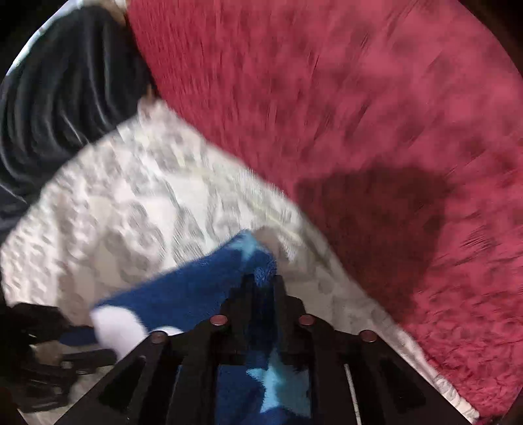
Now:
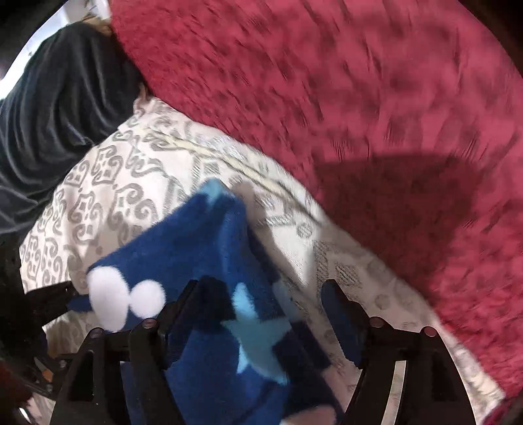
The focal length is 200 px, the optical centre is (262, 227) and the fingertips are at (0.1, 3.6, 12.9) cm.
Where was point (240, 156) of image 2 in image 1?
[260, 194]
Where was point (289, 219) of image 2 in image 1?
[311, 275]
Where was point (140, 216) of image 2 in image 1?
[144, 244]
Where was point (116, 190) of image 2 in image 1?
[113, 205]
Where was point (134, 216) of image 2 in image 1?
[137, 242]
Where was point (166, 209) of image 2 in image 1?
[176, 242]
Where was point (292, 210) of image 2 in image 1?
[315, 265]
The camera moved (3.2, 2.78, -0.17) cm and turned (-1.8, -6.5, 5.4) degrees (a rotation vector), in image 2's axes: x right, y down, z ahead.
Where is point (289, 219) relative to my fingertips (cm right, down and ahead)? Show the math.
Match in image 1: (311, 275)
Lens distortion: small
Without the rotation = (311, 275) rotated by (1.8, 6.5, -5.4) degrees = (340, 264)
Disparity in x = 340 - 289 = 51 px
Pixels from centre = 340 - 262 = 78 px
Depth = (focal length × move right - pixels from centre × move ahead) / disparity = (200 × 3.2 - 78 × (-0.17)) / 51 = (640 - (-13.26)) / 51 = 653.26 / 51 = 12.8 cm
Right of the camera = (x - centre x) × depth / focal length = (289 - 262) × 12.8 / 200 = 1.7 cm
Down from the camera = (y - centre y) × depth / focal length = (219 - 227) × 12.8 / 200 = -0.5 cm
Offset = (right, down, depth) - fingertips = (1.7, -0.5, 12.8) - (0.1, 3.6, 12.9) = (1.6, -4.1, -0.1) cm
Between the fingers? no
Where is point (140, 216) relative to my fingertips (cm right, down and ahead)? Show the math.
Match in image 1: (144, 244)
Lens distortion: too large to triangulate
Depth by eye ≈ 15.8 cm
Right of the camera ≈ -11.1 cm
Down from the camera ≈ -1.0 cm
Offset = (right, down, depth) - fingertips = (-11.1, -1.0, 15.8) - (0.1, 3.6, 12.9) = (-11.2, -4.6, 2.9) cm
Between the fingers? no
